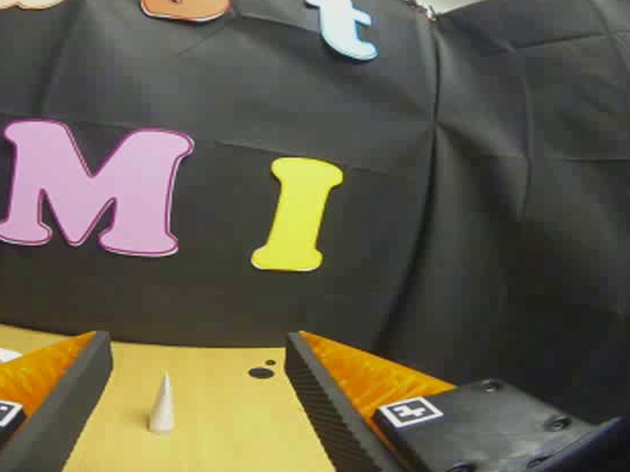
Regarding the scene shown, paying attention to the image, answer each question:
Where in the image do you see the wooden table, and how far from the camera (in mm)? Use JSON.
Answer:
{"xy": [218, 469], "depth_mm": 377}

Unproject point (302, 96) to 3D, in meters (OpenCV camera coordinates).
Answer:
(-0.008, -0.332, 0.685)

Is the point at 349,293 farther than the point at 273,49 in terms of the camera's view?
Yes

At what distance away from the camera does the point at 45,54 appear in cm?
41.6

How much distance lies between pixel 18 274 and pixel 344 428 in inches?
28.70

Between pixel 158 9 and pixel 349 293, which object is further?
pixel 349 293

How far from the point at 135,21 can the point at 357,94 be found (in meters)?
0.521

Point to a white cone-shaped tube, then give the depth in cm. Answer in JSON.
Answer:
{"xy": [160, 406], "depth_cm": 39.5}

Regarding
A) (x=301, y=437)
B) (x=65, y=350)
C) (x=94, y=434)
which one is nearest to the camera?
(x=65, y=350)

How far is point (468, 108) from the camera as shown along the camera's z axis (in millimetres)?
830

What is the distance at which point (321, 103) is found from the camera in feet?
2.325

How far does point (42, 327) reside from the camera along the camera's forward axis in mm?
560

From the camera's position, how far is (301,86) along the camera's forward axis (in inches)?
26.74

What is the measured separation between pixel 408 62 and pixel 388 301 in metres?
0.733

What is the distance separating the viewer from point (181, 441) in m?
0.421

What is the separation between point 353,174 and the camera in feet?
2.567

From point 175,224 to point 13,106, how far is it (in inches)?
17.06

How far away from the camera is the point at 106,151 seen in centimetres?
53.2

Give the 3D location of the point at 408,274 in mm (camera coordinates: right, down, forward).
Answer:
(274, 122, 941)
